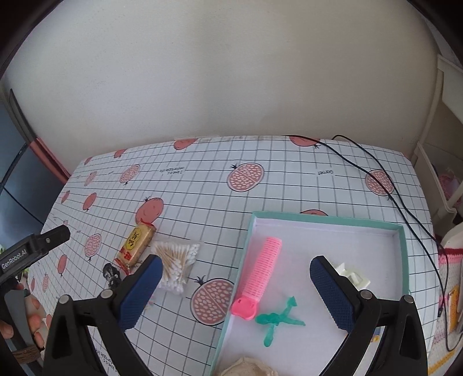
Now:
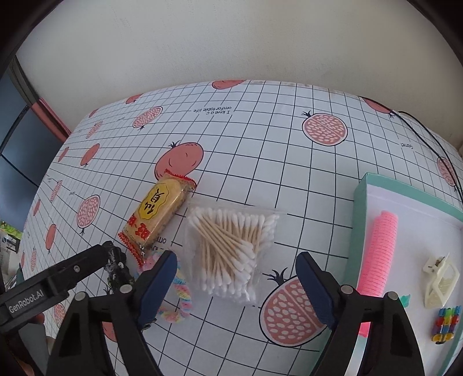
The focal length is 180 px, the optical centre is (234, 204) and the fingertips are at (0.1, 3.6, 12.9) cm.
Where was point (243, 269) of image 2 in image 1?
[173, 273]
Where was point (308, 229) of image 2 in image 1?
[219, 252]
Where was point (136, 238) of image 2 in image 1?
[124, 260]
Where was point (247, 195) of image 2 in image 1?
[185, 233]
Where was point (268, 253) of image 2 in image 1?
[194, 266]
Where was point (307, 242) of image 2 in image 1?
[218, 260]
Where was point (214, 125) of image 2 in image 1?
[171, 184]
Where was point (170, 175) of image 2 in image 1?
[142, 223]
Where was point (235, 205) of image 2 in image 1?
[177, 239]
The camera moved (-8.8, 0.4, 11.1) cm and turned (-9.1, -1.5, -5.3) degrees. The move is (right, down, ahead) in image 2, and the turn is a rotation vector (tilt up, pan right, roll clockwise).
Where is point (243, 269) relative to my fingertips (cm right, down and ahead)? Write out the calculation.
In image 1: (173, 273)
Lens distortion: too large to triangulate
Depth by eye ≈ 13.9 cm
Right of the camera ≈ 0.7 cm
Down from the camera ≈ 5.3 cm
Offset = (right, down, depth) − fingertips = (0.7, 5.3, 13.9) − (0.1, 3.6, 12.9) = (0.6, 1.7, 1.0) cm
Between the fingers? no
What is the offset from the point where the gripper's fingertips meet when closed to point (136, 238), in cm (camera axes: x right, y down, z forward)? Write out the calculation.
In image 1: (124, 260)
Lens distortion: too large to triangulate
Depth by eye ≈ 16.7 cm
Right of the camera ≈ -10.4 cm
Down from the camera ≈ 3.6 cm
Offset = (right, down, depth) − fingertips = (-10.4, 3.6, 16.7) − (0.1, 3.6, 12.9) = (-10.5, 0.0, 3.8) cm
Between the fingers? no
